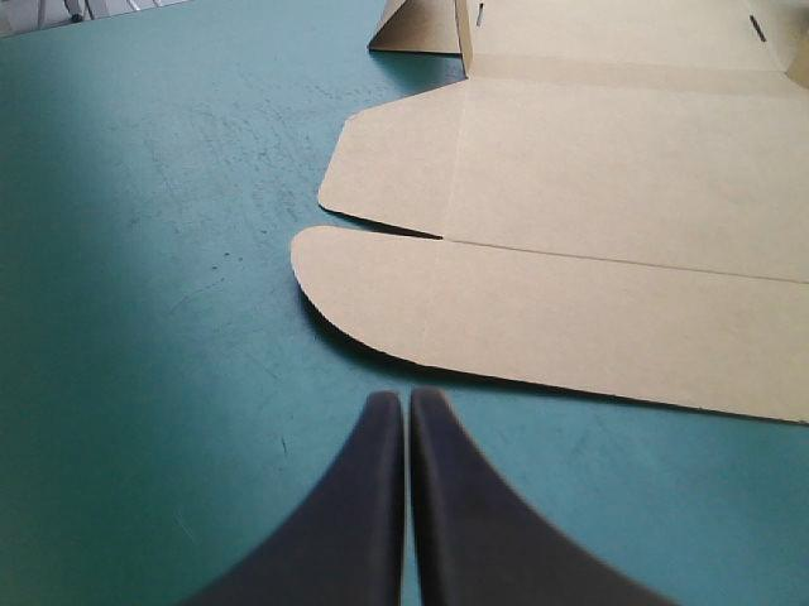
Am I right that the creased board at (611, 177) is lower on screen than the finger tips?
no

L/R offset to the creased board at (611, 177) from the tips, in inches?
right: 6.2 in

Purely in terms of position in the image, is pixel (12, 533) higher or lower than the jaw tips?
lower

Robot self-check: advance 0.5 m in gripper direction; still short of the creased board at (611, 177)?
no

